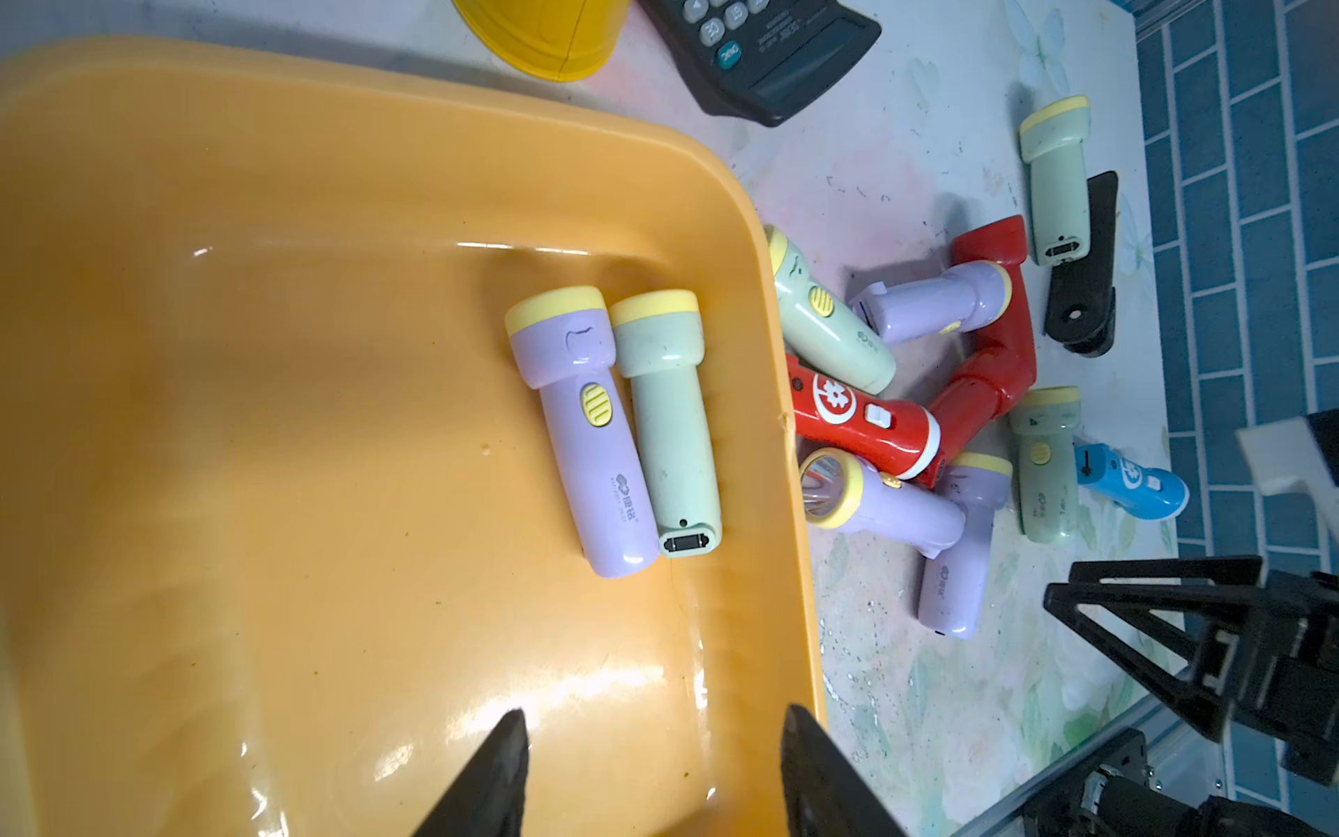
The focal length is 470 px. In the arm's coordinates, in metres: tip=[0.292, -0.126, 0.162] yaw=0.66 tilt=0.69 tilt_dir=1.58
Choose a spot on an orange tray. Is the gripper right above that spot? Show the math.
Orange tray: at (300, 579)
Spot straight below the gripper: (521, 577)
Offset right in the image ≈ -0.087 m
Offset up in the image ≈ 0.007 m
Image right, in the arm's axes = (cos(yaw), sin(yaw)) = (cos(0.66), sin(0.66)) = (0.790, 0.613)
Image up, in the arm's axes = (-sin(yaw), cos(yaw)) = (-0.613, 0.790)
Move = offset right × image right + offset up × image up = -0.087 × (0.790, 0.613) + 0.007 × (-0.613, 0.790) = (-0.073, -0.048) m
Goal = tip + move = (0.292, -0.126) + (-0.073, -0.048) = (0.219, -0.174) m
Distance to move = √((-0.073)² + (-0.048)²) = 0.087 m
Lined up (within 0.02 m)? 0.087 ≥ 0.02, so no
